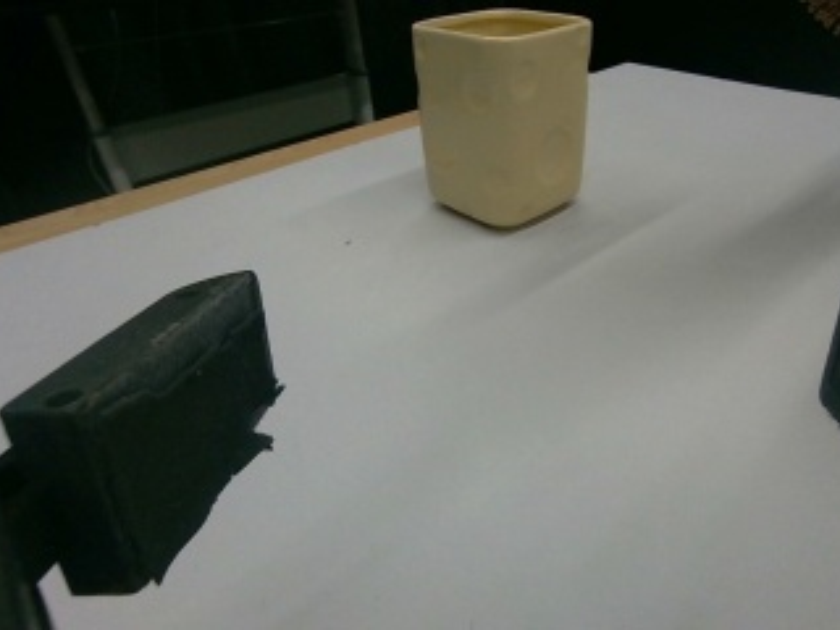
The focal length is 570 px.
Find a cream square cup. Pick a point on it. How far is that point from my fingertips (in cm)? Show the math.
Where the fingertips would meet: pixel (558, 347), depth ~ 11.2 cm
Cream square cup: pixel (500, 59), depth ~ 28.3 cm
Forward = object depth - fingertip depth = 28.3 - 11.2 = 17.1 cm
Right of the fingertips ~ -1.3 cm
Down from the fingertips ~ -13.4 cm
Straight-line distance = sqrt(forward**2 + right**2 + down**2) = sqrt(17.1**2 + (-1.3)**2 + (-13.4)**2) = 21.8 cm
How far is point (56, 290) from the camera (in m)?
0.30
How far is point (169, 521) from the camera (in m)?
0.07
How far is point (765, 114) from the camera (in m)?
0.54
